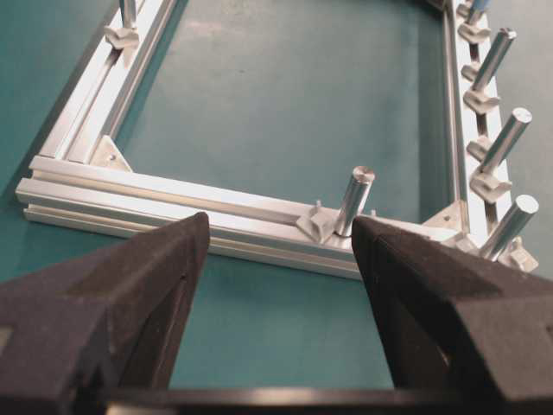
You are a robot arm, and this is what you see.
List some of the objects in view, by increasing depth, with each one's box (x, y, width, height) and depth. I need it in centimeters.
metal rod: [479, 195, 60, 66]; 28.1 cm
metal rod: [334, 166, 42, 71]; 30.4 cm
metal rod: [480, 108, 52, 66]; 32.7 cm
metal clip: [296, 201, 39, 42]; 33.2 cm
aluminum frame: [16, 0, 495, 278]; 34.0 cm
metal rod: [472, 29, 45, 62]; 37.9 cm
metal clip: [461, 62, 19, 20]; 43.2 cm

